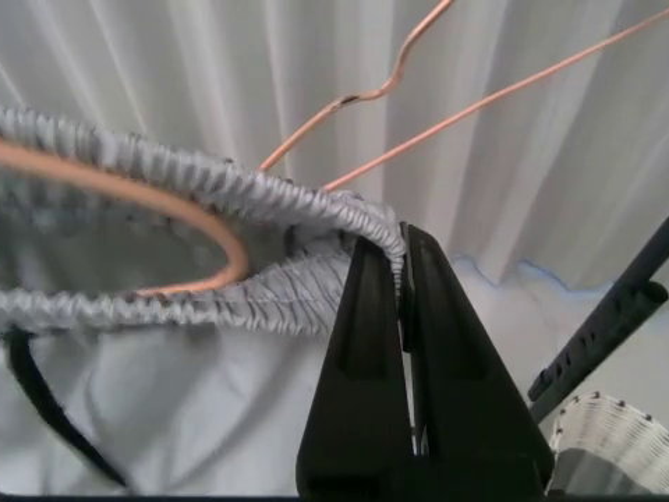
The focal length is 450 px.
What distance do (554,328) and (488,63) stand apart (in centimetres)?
72.3

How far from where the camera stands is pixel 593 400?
64.2cm

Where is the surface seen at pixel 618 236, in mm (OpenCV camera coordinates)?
(721, -38, 1105)

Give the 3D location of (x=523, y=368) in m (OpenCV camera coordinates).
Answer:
(0.476, 0.297, 1.112)

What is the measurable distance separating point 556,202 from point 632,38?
41.9 centimetres

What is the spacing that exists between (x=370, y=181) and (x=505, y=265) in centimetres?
45.0

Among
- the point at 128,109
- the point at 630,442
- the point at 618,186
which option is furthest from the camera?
the point at 128,109

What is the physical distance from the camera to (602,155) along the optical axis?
973mm

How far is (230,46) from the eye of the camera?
3.371ft

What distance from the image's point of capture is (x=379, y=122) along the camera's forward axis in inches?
40.10

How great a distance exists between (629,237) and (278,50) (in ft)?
3.159

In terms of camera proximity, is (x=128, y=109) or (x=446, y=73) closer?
(x=446, y=73)

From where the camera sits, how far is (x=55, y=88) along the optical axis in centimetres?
124.7

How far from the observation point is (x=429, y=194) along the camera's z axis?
1176mm

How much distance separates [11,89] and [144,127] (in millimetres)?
359

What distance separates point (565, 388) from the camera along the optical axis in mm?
557

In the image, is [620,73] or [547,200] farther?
[547,200]

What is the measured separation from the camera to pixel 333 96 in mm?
1044

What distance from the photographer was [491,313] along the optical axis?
48.26 inches

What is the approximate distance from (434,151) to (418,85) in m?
0.179

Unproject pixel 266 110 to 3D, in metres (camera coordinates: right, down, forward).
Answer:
(-0.171, -0.357, 1.153)

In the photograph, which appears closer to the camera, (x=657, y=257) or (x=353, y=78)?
(x=657, y=257)

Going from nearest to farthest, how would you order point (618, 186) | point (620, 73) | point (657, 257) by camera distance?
point (657, 257) < point (620, 73) < point (618, 186)
